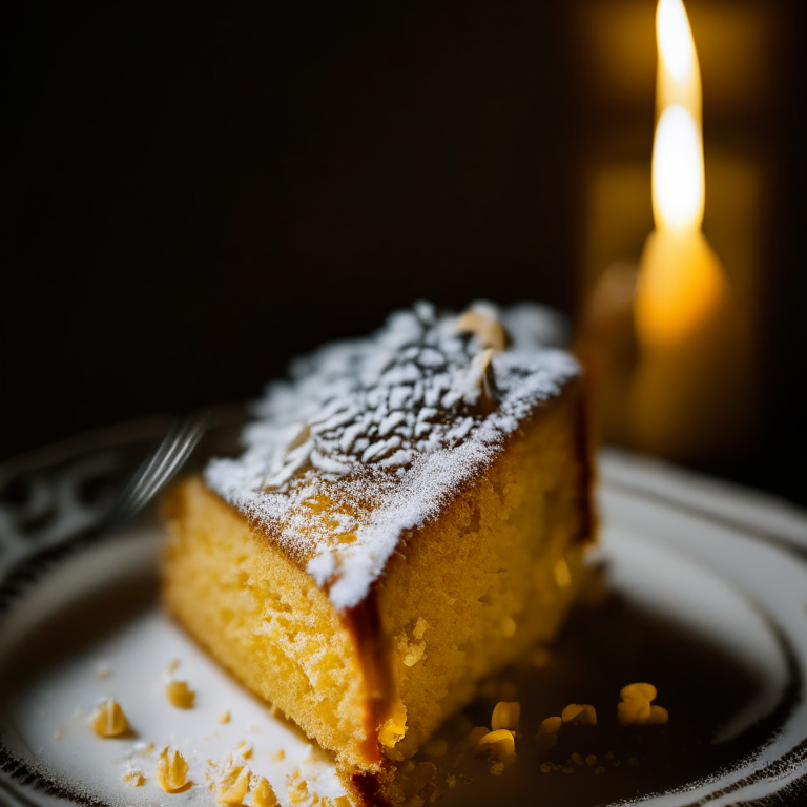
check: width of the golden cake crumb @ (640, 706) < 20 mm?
yes
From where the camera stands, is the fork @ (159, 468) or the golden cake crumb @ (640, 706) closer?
The golden cake crumb.
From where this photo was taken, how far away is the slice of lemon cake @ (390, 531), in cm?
About 23.9 cm from the camera.
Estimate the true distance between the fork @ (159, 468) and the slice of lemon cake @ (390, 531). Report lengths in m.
0.095 m
